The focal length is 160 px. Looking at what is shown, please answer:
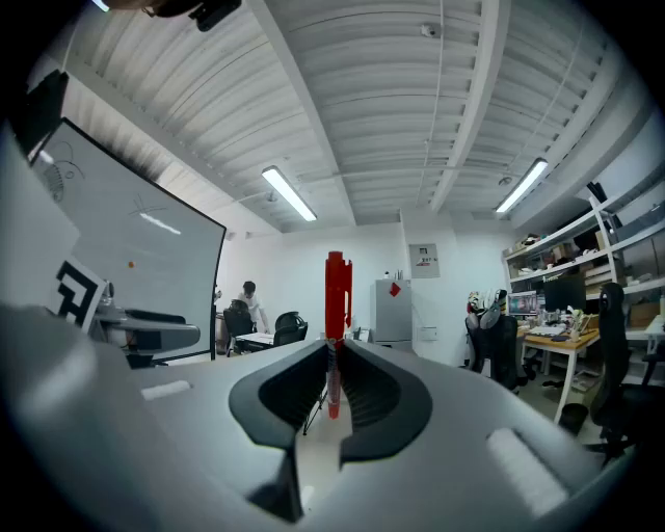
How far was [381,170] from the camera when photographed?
60.82 inches

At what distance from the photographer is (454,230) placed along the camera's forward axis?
7.899 feet

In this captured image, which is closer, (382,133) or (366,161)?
(382,133)

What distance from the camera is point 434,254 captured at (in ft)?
7.391

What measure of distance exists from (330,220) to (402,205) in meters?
1.421

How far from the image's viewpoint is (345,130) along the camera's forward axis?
4.325ft

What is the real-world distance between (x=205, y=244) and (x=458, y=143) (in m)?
2.447

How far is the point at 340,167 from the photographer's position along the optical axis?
1840 millimetres

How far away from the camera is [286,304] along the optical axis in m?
3.011

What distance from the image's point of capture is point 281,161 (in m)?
1.725

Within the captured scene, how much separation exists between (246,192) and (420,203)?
9.676ft

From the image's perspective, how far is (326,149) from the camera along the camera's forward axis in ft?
4.517

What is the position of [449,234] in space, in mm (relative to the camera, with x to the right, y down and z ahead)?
(1921, -497, 2246)

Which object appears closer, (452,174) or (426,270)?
(452,174)

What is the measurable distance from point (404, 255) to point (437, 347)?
1573 millimetres

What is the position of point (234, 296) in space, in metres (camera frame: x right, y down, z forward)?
(-2.459, 0.805, 3.463)

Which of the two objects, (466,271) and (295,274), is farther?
(295,274)

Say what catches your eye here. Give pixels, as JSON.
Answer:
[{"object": "red marker", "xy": [337, 296]}]
